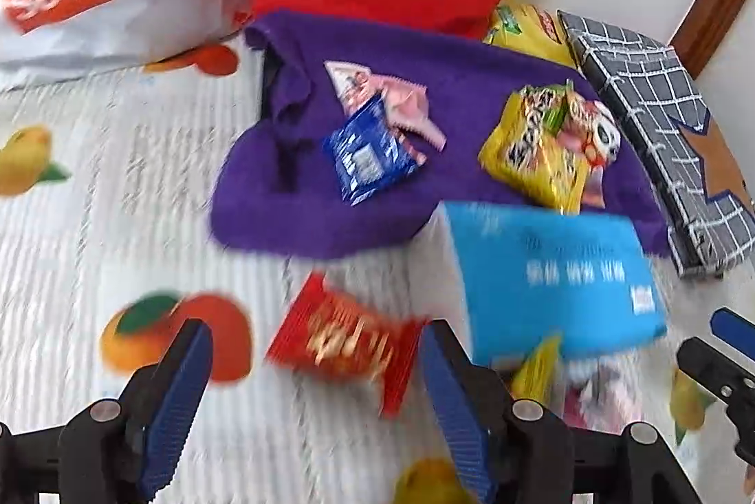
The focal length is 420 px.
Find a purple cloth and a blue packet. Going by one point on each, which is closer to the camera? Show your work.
Purple cloth: pixel (275, 199), depth ≈ 22.2 cm
Blue packet: pixel (375, 155), depth ≈ 26.2 cm
Compare the depths: 22.2 < 26.2
Closer to the camera: purple cloth
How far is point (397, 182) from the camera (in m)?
0.282
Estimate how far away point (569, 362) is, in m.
0.183
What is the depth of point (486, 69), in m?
0.372
